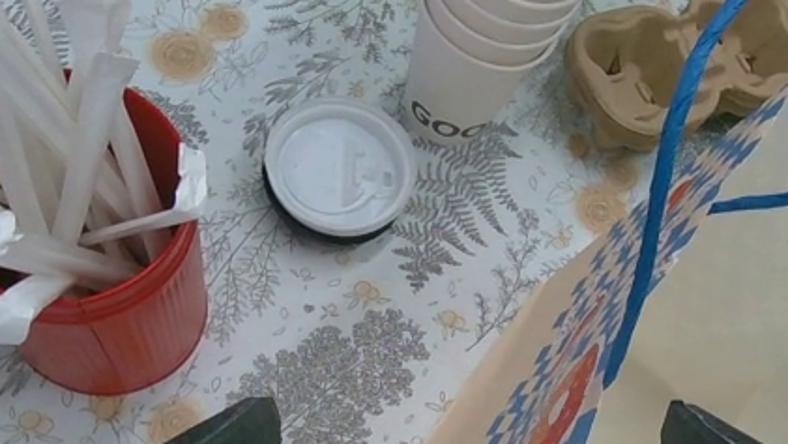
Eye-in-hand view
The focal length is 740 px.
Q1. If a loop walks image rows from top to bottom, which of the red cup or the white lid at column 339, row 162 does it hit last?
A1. the red cup

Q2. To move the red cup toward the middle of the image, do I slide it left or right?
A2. right

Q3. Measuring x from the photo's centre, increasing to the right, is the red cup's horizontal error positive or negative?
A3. negative

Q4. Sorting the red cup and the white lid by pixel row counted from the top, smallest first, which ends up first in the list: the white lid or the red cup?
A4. the white lid

